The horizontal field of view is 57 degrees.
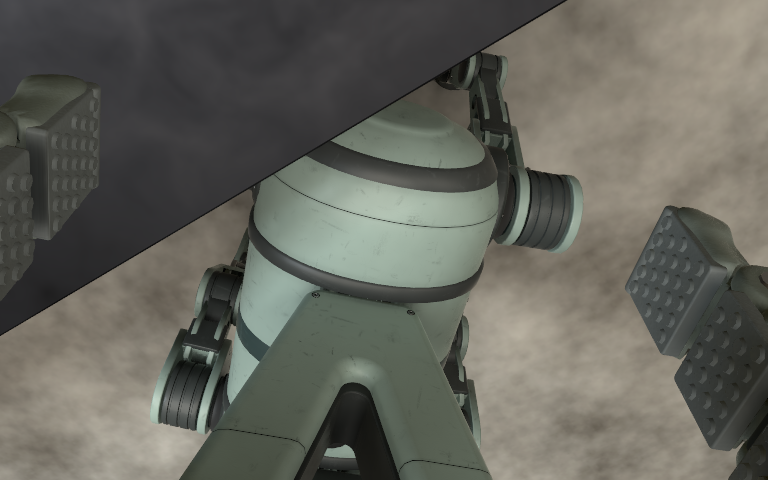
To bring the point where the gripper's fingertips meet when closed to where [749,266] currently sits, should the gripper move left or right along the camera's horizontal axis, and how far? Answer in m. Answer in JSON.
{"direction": "right", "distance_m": 0.068}

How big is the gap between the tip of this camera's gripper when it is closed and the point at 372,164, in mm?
519

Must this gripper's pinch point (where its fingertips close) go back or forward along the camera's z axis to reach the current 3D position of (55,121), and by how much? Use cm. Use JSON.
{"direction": "back", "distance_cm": 2.9}

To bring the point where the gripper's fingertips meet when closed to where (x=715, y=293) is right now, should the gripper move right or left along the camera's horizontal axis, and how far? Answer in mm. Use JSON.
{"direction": "right", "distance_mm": 62}

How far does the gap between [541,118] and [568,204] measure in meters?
0.619

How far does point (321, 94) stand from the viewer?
435 millimetres

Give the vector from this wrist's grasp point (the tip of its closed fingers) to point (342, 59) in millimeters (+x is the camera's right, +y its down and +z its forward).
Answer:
(-25, -98, 274)

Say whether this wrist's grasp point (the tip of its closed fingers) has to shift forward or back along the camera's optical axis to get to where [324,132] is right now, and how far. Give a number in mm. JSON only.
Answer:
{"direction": "forward", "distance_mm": 299}

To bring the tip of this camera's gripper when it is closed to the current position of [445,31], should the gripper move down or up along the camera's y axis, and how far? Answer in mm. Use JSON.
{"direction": "up", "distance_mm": 112}

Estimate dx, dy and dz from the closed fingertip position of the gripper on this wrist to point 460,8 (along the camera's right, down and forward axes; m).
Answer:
(0.044, -0.123, 0.258)

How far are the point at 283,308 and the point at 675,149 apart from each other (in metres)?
0.963

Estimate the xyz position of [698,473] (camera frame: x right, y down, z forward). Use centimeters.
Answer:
(83.5, 62.0, 188.6)

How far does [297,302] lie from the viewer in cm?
74.2

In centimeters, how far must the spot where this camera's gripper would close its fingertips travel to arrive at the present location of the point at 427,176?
52.7

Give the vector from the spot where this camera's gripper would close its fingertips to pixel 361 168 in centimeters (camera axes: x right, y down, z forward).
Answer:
(-2.1, -5.7, 51.6)

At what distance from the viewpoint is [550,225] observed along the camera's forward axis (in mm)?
778

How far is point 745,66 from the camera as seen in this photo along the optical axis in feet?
4.272

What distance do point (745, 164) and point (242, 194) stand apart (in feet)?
3.303

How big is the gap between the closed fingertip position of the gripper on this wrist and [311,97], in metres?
0.300

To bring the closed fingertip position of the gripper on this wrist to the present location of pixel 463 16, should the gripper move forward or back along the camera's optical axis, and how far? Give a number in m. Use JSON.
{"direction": "forward", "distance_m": 0.260}
